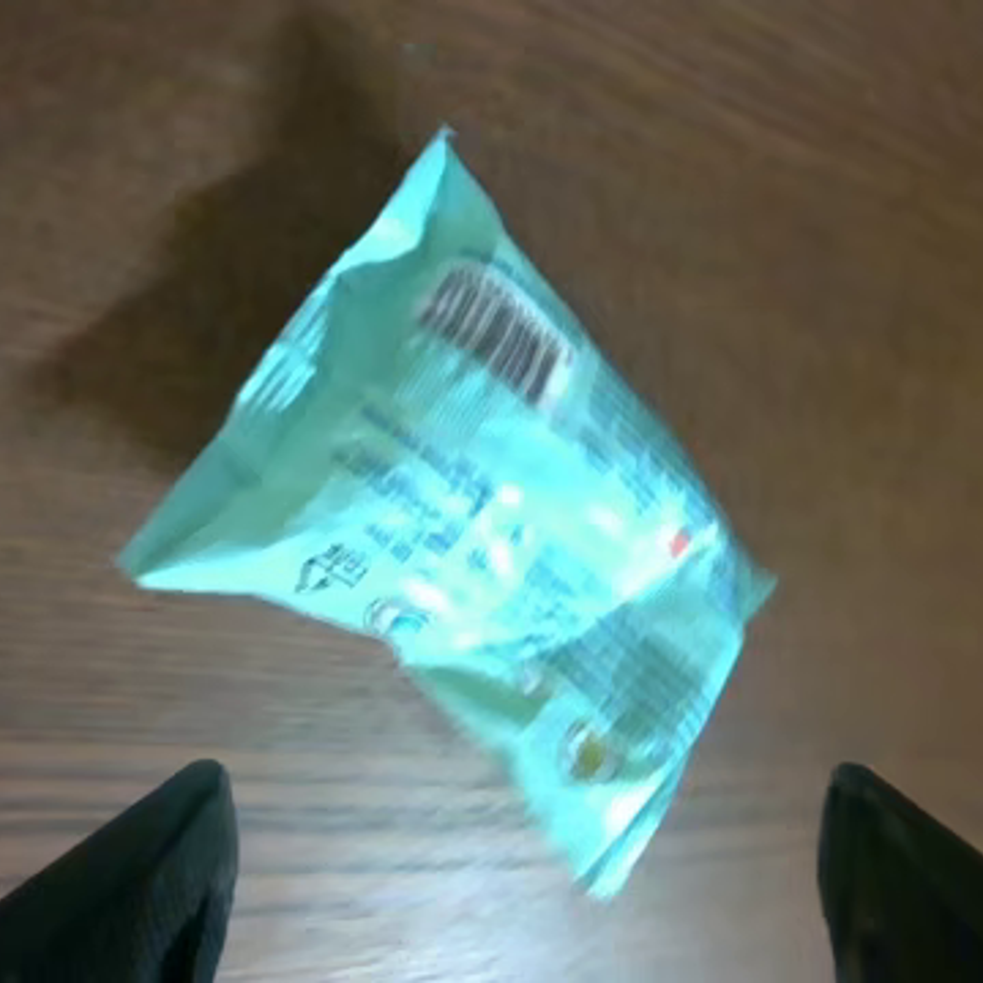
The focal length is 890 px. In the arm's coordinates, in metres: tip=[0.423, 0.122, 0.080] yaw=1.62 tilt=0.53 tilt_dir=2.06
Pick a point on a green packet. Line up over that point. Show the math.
Green packet: at (443, 492)
Where the gripper would land: (344, 629)
Offset right in the image ~ 0.015 m
Offset up in the image ~ 0.023 m
Image right, in the arm's axes = (cos(yaw), sin(yaw)) = (cos(1.62), sin(1.62)) = (-0.049, 0.999)
Image up, in the arm's axes = (-sin(yaw), cos(yaw)) = (-0.999, -0.049)
Move = offset right * image right + offset up * image up = 0.015 * (-0.049, 0.999) + 0.023 * (-0.999, -0.049) = (-0.024, 0.014) m
Goal = tip + move = (0.423, 0.122) + (-0.024, 0.014) = (0.399, 0.136) m
Length of the move = sqrt((-0.024)**2 + 0.014**2) = 0.028 m
Lined up before moving (within 0.02 m)? 0.028 >= 0.02, so no
